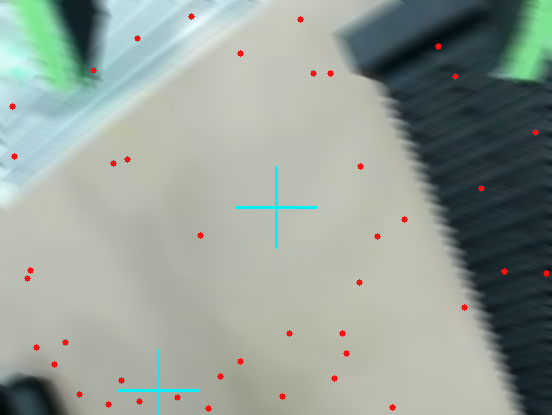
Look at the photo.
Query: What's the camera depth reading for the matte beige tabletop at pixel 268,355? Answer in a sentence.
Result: Relative to the camera, the matte beige tabletop at pixel 268,355 sits at a depth of 0.625 m.
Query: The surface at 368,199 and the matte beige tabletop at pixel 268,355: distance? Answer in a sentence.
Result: The distance separating the surface at 368,199 and the matte beige tabletop at pixel 268,355 is roughly 0.183 m.
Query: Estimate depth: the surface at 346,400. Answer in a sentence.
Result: The surface at 346,400 lies at roughly 0.584 m from the camera.
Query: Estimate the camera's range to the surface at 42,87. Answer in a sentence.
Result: Along the camera's viewing axis, the surface at 42,87 is 0.956 m out.
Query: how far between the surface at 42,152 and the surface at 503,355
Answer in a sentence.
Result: Going straight from the surface at 42,152 to the surface at 503,355 covers 0.743 m.
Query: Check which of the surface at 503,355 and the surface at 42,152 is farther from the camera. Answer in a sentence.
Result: Between the surface at 503,355 and the surface at 42,152, the one lying at greater depth is the surface at 42,152.
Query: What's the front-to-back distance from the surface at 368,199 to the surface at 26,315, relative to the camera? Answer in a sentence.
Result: The surface at 26,315 sits deeper in the scene than the surface at 368,199, by 0.323 m.
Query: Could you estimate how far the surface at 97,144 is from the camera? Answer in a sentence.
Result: Measured from the camera, the surface at 97,144 is 0.697 m away.
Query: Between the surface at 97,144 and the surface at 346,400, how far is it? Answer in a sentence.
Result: The straight-line distance between the surface at 346,400 and the surface at 97,144 is 0.347 m.
